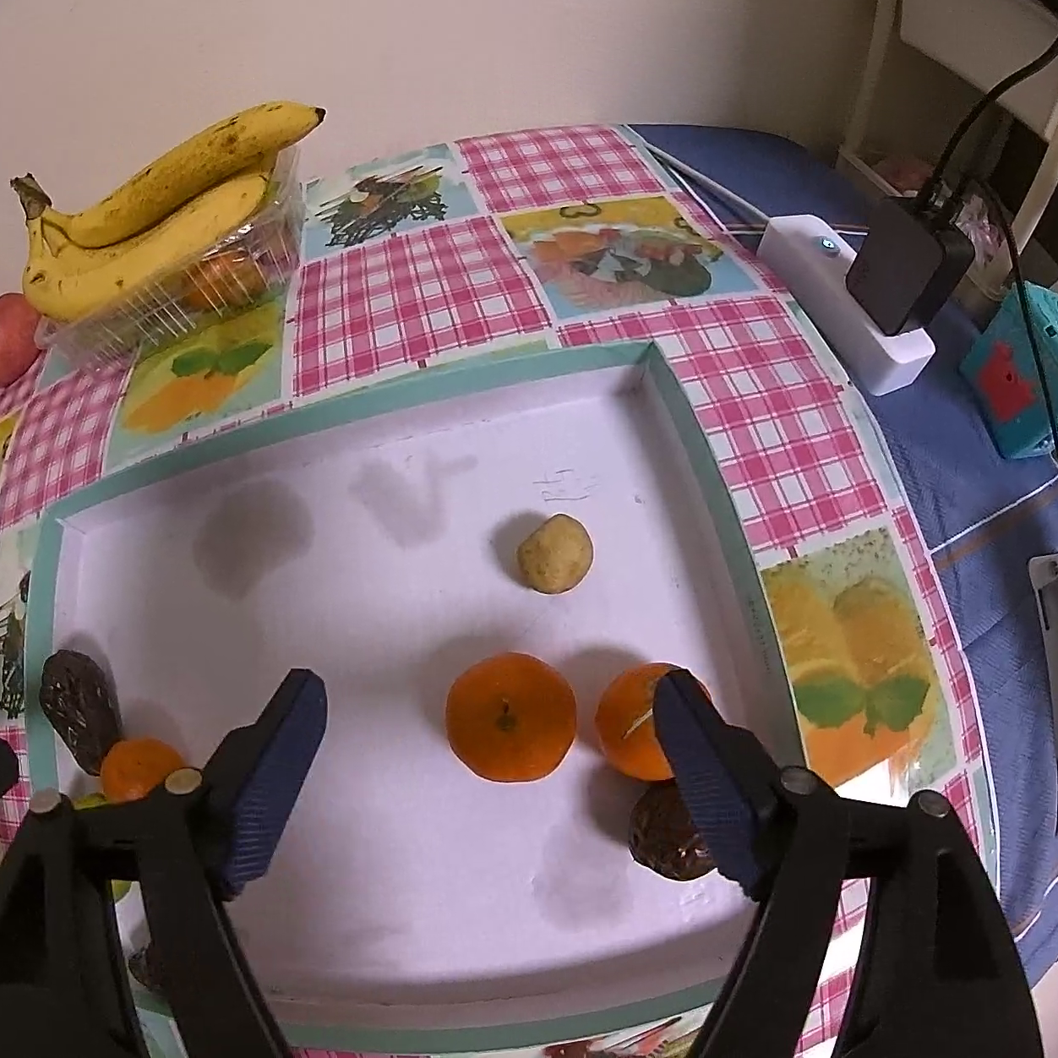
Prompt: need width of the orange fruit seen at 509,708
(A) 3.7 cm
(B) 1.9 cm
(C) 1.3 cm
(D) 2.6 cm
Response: (A)

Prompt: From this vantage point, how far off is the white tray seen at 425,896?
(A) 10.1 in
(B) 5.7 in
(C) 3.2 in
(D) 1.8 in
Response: (B)

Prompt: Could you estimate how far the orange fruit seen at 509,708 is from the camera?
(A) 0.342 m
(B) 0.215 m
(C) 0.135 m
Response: (C)

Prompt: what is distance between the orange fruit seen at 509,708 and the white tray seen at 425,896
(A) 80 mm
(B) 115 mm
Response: (A)

